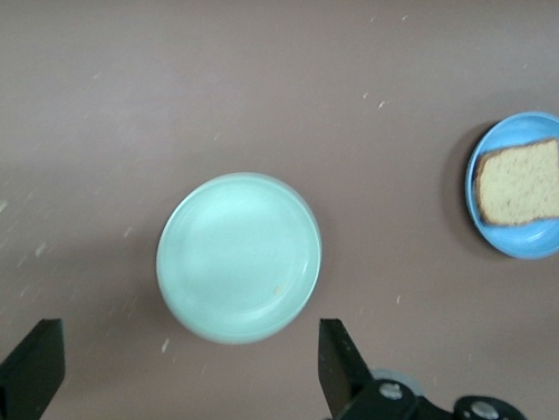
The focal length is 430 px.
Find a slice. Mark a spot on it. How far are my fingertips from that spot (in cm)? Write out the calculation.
Where the fingertips would meet: at (192, 328), depth ≈ 16.4 cm
Slice: at (518, 179), depth ≈ 56.7 cm
Forward = object depth − fingertip depth = 56.7 − 16.4 = 40.3 cm
Right of the fingertips ≈ 40.5 cm
Down from the fingertips ≈ -4.3 cm
Straight-line distance = √(forward² + right² + down²) = √(40.3² + 40.5² + (-4.3)²) = 57.3 cm
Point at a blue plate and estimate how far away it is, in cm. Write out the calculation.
Position in the image: (540, 238)
Edges: (519, 114), (519, 257)
Span in the image = 257 − 114 = 143 px
True span ≈ 19.5 cm
Depth = focal length × true span ÷ span in the image = 430 × 19.5 ÷ 143 = 58.6 cm
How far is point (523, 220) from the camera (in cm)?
56.9
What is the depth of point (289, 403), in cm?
54.7
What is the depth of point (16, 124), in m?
0.49
